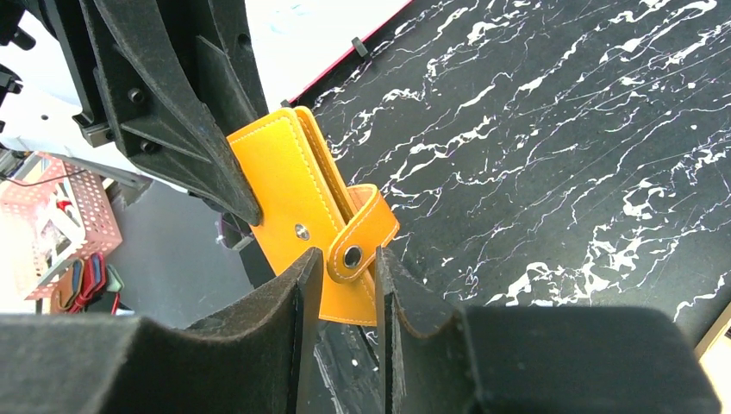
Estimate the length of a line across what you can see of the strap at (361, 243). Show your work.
True size ≈ 4.0 cm
Edges: (350, 281), (378, 192)
Size in the image = sqrt((378 - 350)^2 + (281 - 192)^2) = 93 px
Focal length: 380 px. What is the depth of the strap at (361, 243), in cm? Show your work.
Distance from the camera = focal length * true size / size in the image = 380 * 4.0 / 93 = 16.3 cm
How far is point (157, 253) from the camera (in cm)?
69.3
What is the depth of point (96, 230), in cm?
72.4
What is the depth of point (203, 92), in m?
0.189
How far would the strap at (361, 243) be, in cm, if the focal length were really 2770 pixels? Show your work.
Distance from the camera = focal length * true size / size in the image = 2770 * 4.0 / 93 = 119.1 cm
